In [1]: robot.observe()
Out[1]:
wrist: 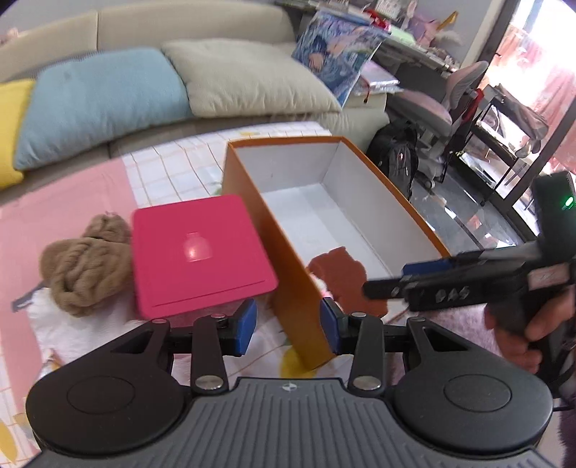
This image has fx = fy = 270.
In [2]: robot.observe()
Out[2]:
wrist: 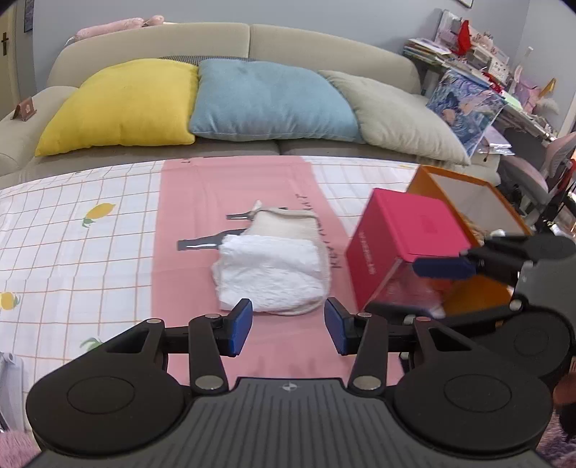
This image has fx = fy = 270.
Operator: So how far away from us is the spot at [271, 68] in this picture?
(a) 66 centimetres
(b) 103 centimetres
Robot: a
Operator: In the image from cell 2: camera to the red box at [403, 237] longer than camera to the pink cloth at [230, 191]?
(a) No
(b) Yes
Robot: a
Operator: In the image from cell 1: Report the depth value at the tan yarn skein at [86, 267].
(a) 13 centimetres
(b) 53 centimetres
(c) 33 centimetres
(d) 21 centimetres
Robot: d
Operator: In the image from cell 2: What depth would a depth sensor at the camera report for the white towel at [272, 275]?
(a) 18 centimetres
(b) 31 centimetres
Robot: b
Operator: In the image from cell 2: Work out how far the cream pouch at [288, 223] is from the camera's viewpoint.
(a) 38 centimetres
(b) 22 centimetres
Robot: a
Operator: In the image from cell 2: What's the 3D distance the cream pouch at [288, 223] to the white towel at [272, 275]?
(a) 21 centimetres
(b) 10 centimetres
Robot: b
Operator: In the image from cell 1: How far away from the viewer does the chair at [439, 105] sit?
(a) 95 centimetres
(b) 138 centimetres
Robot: b
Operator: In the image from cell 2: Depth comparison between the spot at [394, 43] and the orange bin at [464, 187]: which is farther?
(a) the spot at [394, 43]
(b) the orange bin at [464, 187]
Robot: a
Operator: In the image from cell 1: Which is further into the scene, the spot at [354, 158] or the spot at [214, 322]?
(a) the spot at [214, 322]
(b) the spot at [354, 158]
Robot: b
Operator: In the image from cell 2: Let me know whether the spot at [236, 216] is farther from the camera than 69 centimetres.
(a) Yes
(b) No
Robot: b
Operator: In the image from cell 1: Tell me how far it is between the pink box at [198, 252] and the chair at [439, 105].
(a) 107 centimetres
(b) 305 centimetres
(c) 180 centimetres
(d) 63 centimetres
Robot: c
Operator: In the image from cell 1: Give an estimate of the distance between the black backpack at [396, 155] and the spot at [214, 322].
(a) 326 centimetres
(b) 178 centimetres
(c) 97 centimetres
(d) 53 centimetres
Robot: c
